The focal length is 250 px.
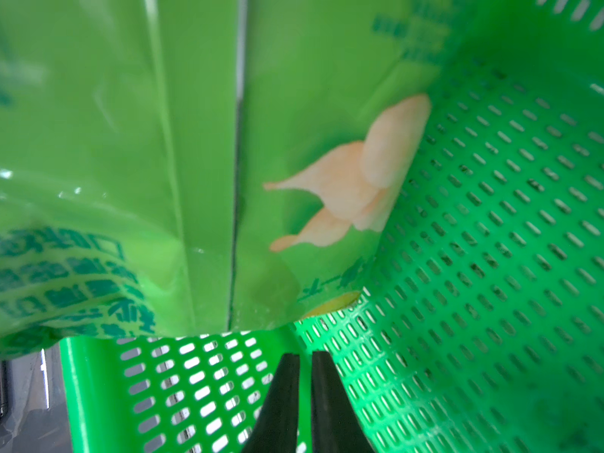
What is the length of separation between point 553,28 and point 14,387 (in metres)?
0.662

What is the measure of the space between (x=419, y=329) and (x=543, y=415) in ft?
0.165

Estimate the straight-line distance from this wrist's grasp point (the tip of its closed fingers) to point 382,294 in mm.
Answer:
61

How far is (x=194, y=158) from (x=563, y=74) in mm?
149

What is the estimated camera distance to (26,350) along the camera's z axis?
84 mm

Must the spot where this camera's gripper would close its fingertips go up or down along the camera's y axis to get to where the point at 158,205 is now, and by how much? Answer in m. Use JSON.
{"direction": "up", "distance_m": 0.054}

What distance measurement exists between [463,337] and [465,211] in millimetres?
54

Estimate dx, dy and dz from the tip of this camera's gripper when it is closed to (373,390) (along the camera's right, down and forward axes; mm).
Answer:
(38, 30, 38)

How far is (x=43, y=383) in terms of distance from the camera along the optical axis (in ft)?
1.064

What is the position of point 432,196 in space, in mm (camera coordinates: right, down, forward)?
(66, -14, 128)

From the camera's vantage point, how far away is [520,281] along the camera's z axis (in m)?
0.110

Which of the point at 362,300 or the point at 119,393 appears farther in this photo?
the point at 362,300

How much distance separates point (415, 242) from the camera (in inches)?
5.12

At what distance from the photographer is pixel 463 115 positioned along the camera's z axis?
126 millimetres

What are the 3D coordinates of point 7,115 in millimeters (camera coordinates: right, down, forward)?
(-50, -18, 42)

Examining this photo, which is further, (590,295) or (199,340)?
(199,340)

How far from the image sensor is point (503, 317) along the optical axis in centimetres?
11.1

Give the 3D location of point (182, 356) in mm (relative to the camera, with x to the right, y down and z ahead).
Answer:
(-60, 60, 126)

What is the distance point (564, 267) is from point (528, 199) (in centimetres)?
2.8

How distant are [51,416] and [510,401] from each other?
463mm

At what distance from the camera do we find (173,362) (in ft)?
0.401

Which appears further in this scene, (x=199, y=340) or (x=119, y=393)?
(x=199, y=340)

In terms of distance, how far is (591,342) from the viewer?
0.098 m

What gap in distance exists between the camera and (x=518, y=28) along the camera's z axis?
10.9 centimetres

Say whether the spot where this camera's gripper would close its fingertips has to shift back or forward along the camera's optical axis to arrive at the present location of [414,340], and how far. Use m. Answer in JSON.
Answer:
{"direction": "forward", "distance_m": 0.031}
